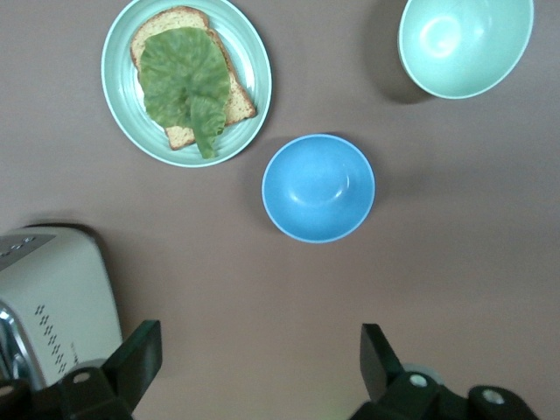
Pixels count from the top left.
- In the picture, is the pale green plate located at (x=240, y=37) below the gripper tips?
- Nope.
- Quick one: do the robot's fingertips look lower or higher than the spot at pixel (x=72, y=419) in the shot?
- The robot's fingertips are higher in the shot.
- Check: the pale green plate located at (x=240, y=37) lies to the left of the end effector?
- Yep
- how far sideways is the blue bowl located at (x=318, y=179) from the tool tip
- Probably 6 centimetres right.
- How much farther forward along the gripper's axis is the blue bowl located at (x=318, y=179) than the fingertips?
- Looks like 30 centimetres.
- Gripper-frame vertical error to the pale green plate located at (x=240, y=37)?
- Move the gripper 25 centimetres up.
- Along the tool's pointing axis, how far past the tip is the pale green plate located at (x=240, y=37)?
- About 25 centimetres along the axis.
